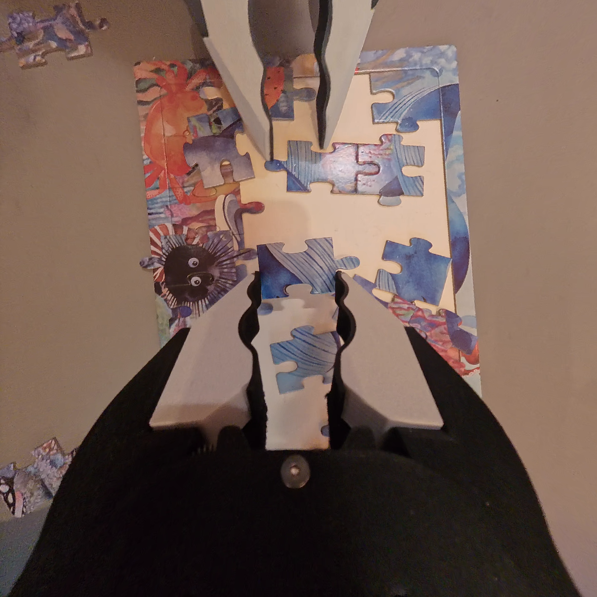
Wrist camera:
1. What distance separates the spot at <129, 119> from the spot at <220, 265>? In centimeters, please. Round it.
Roughly 11 cm.
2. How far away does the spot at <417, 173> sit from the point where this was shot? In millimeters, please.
I'd say 174 mm.
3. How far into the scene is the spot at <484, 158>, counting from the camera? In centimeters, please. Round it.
It's about 17 cm away.
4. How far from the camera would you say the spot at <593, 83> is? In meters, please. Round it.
Close to 0.18 m.
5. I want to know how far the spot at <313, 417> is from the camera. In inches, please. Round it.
7 in.
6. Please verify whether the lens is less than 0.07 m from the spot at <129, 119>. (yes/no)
No.
